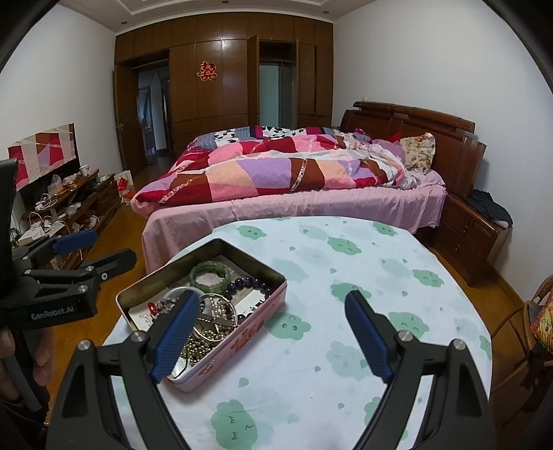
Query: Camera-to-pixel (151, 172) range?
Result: 3.12 m
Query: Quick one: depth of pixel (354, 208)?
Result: 1.02 m
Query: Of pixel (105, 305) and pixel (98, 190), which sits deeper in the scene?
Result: Pixel (98, 190)
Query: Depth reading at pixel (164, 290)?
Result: 0.29 m
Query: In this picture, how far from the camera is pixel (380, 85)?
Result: 1.84 m
